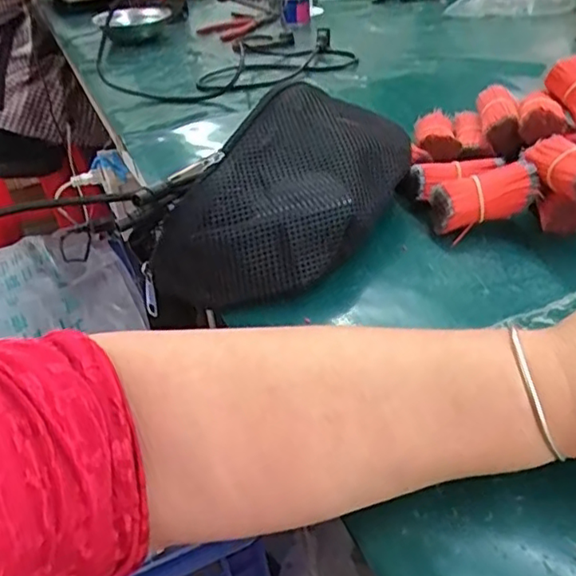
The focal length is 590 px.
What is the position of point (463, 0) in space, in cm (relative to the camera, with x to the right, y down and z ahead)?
(27.5, -44.9, 92.4)

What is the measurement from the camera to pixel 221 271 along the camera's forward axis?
1.302ft

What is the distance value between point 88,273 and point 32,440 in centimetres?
70.8

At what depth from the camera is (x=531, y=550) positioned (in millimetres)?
261

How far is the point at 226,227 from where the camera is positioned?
388mm

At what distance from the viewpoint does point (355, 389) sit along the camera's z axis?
0.257 meters

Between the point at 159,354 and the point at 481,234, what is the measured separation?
29.0 centimetres

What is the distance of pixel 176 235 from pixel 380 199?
0.151 meters

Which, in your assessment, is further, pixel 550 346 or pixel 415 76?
pixel 415 76

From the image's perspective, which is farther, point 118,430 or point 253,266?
point 253,266

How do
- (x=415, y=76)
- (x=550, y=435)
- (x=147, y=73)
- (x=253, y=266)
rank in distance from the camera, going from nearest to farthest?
(x=550, y=435), (x=253, y=266), (x=415, y=76), (x=147, y=73)

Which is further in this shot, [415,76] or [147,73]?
[147,73]

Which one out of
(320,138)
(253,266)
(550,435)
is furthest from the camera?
(320,138)

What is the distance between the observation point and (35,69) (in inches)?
38.42

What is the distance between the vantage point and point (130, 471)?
0.237 meters

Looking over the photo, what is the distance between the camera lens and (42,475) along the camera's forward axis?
20.4 centimetres

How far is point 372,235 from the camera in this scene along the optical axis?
17.29 inches

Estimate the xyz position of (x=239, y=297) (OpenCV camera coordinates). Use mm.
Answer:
(-33, 6, 399)

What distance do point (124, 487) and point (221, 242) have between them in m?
0.190

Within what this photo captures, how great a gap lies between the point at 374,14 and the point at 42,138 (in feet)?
2.095

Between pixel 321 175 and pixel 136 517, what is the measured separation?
0.857 feet

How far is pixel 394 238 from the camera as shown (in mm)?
457

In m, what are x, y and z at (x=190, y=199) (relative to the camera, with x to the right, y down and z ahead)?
(-0.064, -0.058, 0.385)
